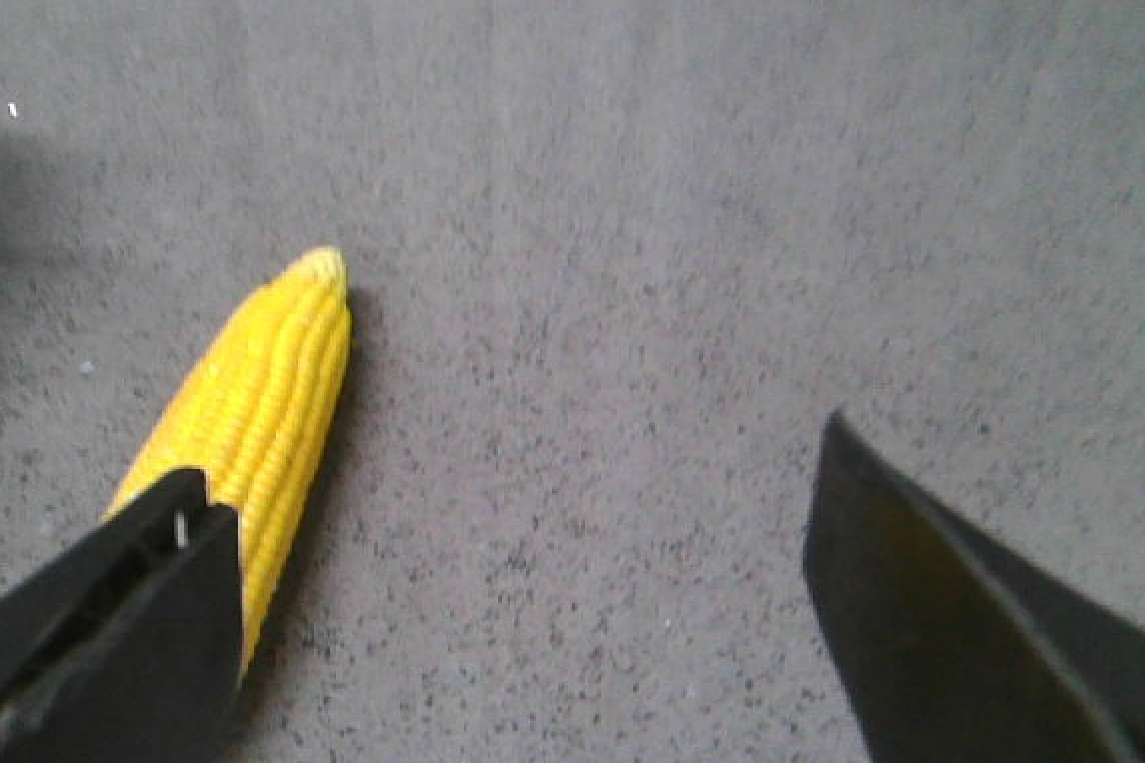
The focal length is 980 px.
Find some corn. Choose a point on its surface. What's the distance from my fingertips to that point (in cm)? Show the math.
Where the fingertips would meet: at (523, 530), depth ≈ 11.7 cm
Corn: at (249, 417), depth ≈ 28.5 cm
Ahead = object depth - fingertip depth = 28.5 - 11.7 = 16.8 cm
Right of the fingertips ≈ -7.5 cm
Down from the fingertips ≈ 1.4 cm
Distance = √(ahead² + right² + down²) = √(16.8² + (-7.5)² + 1.4²) = 18.5 cm
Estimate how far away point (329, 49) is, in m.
0.541
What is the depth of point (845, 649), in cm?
10.5
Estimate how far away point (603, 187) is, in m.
0.446
